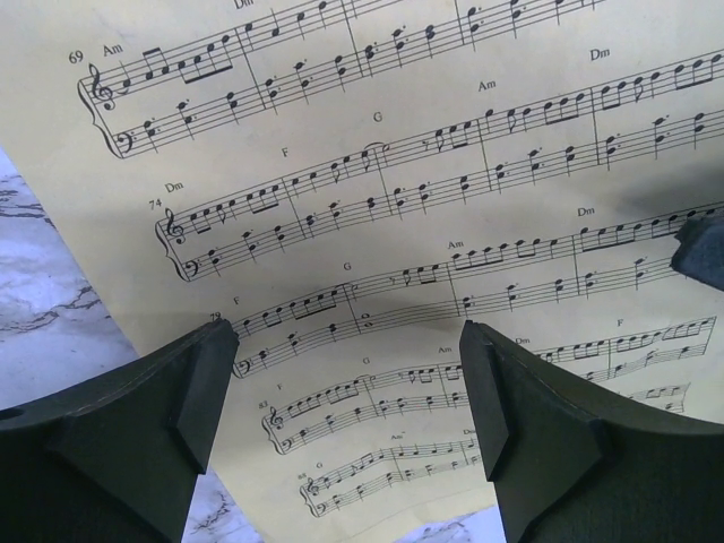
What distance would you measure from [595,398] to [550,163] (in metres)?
0.088

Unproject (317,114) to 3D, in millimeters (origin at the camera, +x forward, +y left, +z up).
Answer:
(134, 15, 49)

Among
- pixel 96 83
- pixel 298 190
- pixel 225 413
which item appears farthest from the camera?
pixel 225 413

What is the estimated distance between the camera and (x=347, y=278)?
15.8cm

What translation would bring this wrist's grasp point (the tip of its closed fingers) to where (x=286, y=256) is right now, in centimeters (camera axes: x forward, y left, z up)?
(-0.1, 2.0, 2.6)

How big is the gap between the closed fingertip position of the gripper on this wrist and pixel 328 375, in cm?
3.0

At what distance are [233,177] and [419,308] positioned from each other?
0.080 metres

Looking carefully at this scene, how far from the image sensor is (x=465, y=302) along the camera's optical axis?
16.5 centimetres

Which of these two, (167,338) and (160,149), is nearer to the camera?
(160,149)

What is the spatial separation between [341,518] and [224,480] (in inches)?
2.43

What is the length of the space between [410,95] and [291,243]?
6.0 cm

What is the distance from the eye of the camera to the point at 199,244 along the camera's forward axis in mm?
137

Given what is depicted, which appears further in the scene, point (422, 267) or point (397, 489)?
point (397, 489)

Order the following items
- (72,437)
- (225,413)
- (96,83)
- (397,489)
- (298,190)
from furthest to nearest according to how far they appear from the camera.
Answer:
(397,489), (225,413), (298,190), (96,83), (72,437)

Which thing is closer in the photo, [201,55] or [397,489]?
[201,55]

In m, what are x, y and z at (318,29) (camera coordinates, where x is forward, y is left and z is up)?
(0.125, 0.013, 0.070)

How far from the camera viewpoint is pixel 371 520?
209mm

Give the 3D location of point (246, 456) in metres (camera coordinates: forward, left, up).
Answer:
(0.171, 0.046, -0.070)

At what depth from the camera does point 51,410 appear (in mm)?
75

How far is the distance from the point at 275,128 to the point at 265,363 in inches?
3.20

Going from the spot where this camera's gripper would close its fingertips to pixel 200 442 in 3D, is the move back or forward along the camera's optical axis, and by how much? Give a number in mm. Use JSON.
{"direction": "back", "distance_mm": 29}

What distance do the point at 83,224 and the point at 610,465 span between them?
5.37 inches

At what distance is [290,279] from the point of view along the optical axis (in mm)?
152

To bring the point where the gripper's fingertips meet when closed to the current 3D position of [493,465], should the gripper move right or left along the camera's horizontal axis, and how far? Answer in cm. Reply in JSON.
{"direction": "right", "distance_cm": 4.0}

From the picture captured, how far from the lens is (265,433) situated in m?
0.171

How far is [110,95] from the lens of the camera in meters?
0.116

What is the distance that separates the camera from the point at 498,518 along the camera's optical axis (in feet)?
0.803
